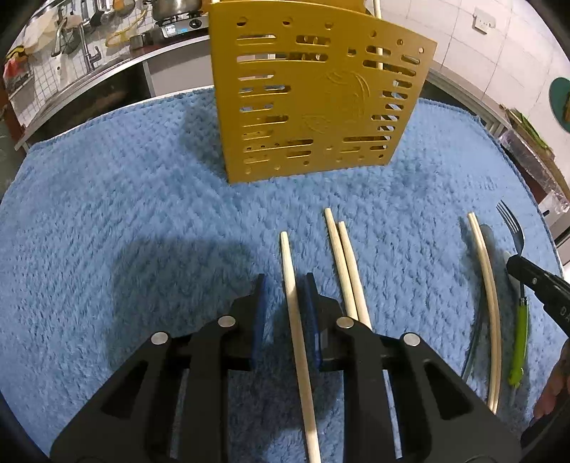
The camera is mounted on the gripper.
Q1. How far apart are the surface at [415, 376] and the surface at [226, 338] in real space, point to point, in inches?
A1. It's about 2.6 in.

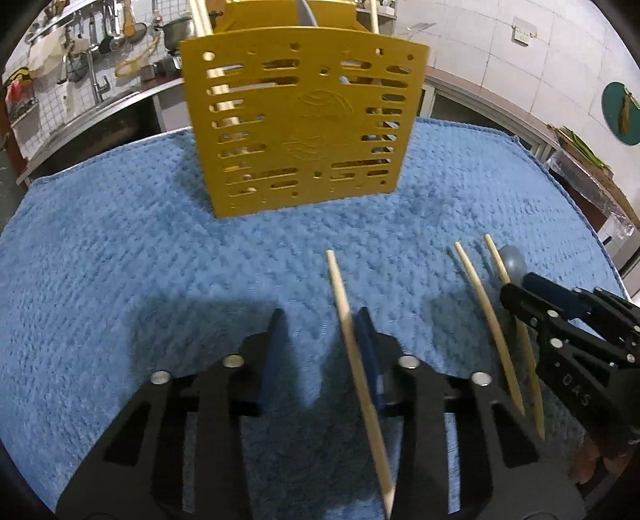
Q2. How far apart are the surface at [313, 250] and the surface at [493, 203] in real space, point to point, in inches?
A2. It's about 8.0 in.

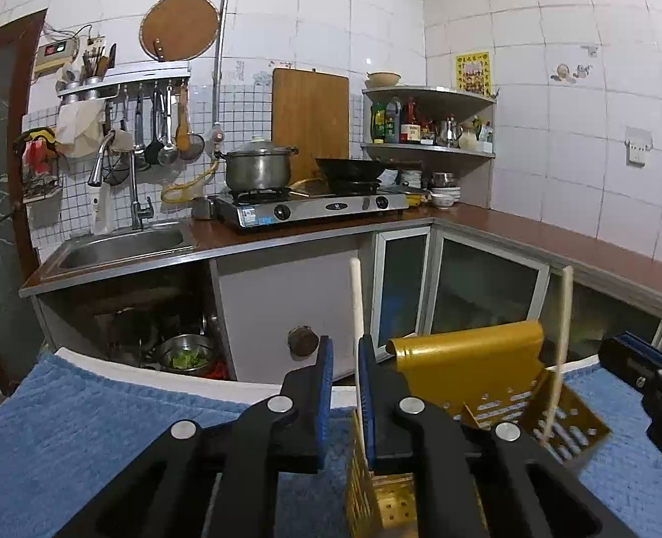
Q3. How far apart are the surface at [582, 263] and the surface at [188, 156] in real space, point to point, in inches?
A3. It's about 60.0 in.

